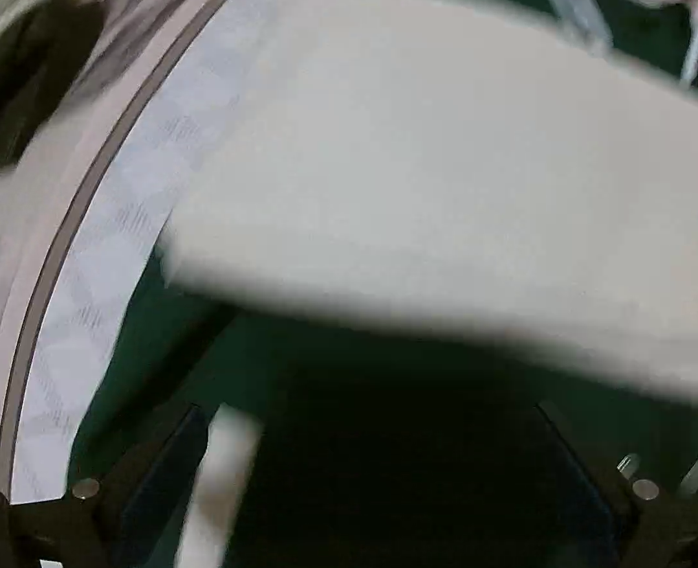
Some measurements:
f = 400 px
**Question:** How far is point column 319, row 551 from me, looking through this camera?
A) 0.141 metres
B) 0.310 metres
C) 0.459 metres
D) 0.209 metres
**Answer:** A

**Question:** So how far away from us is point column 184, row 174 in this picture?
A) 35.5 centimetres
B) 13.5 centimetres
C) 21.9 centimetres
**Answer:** C

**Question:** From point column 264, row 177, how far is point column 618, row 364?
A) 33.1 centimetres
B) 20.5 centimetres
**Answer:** B

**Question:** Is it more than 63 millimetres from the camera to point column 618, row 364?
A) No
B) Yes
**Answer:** B

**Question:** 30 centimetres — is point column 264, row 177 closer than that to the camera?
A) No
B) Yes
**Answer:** B

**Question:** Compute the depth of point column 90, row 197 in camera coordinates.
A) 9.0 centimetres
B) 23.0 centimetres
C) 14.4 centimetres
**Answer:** B

